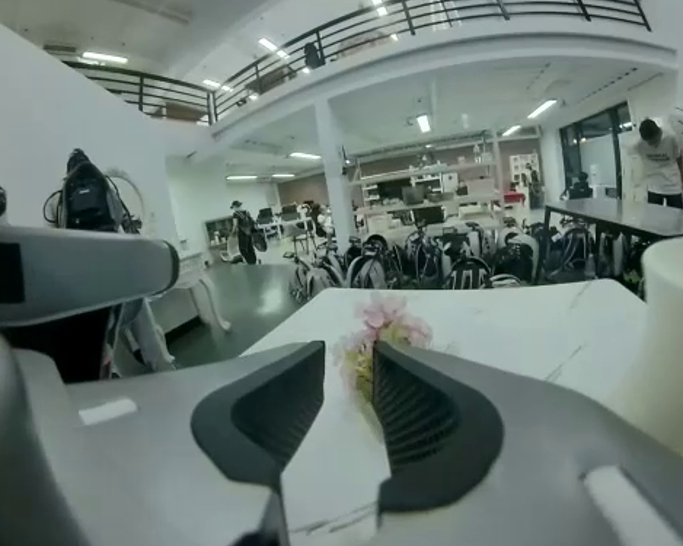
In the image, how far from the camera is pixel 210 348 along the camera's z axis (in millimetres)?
1648

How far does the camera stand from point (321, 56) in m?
2.228

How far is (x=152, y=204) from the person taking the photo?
1552 millimetres

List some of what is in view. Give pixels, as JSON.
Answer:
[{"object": "flowers", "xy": [385, 323]}]

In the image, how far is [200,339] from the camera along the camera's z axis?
1776 mm

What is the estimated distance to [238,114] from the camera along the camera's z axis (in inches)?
112.27

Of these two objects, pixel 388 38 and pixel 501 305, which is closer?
pixel 501 305

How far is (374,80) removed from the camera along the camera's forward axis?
1.998 metres

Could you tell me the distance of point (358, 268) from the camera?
6.279 feet

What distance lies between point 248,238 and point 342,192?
2469mm

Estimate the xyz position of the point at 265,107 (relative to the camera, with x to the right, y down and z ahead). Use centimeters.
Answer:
(-119.7, -246.1, 265.8)

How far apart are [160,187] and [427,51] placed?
10.425 ft

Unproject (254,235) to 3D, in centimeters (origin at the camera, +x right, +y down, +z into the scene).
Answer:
(-179.2, -73.6, 429.4)

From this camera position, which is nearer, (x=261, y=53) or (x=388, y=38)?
(x=388, y=38)

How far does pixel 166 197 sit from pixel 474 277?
2647mm

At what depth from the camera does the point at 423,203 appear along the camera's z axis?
2.458 m

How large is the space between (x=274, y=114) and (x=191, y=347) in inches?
124.52
